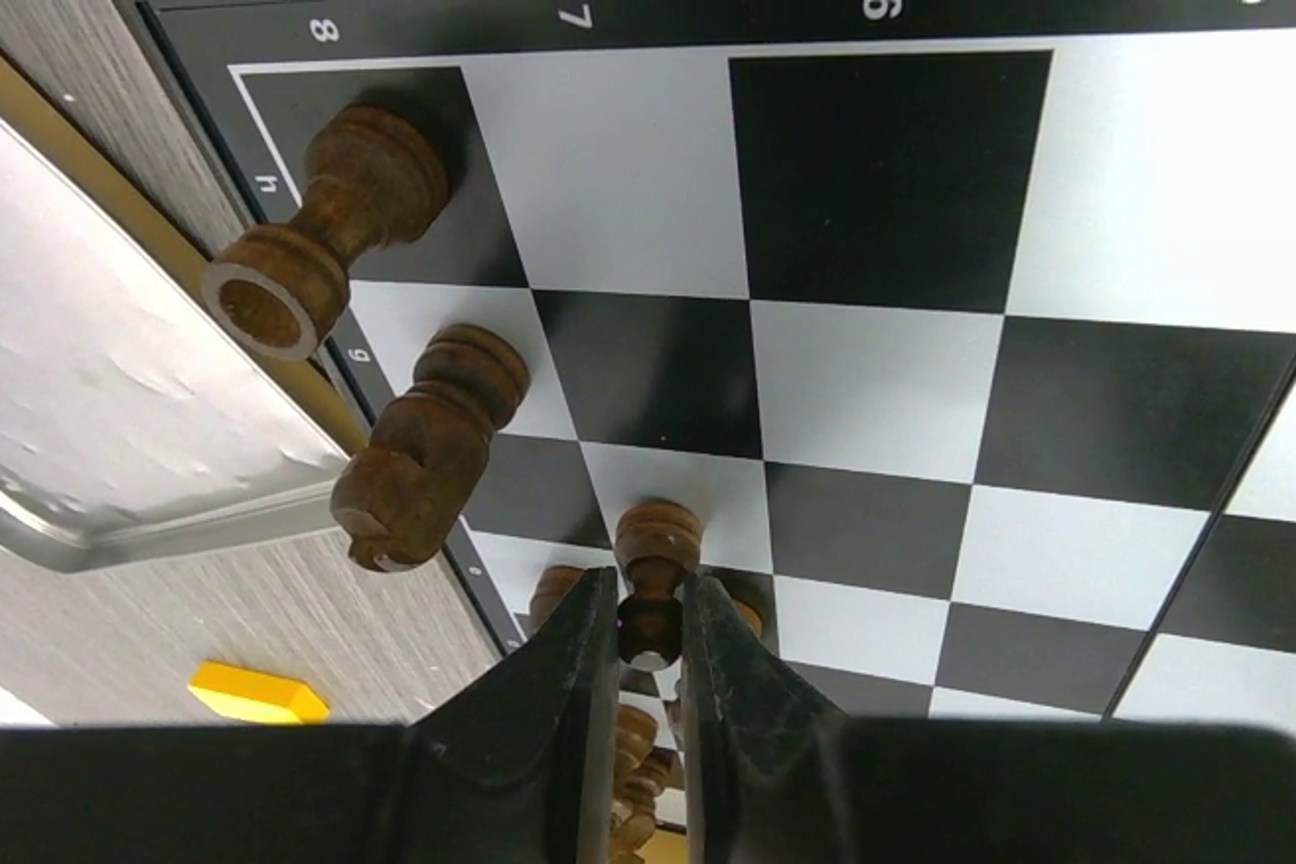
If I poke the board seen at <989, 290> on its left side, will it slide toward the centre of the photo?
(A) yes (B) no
B
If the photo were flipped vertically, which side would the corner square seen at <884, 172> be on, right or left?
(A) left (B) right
B
